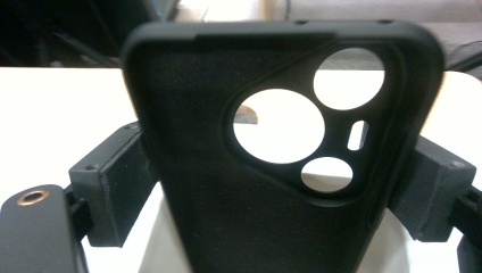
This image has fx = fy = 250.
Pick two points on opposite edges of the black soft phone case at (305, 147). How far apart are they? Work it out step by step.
Actual size ≈ 8.2 cm
Edges: (147, 147), (413, 147)
Size in pixels = 413 − 147 = 266 px
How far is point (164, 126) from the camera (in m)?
0.07
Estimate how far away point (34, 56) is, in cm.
120.0
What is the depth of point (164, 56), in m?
0.07
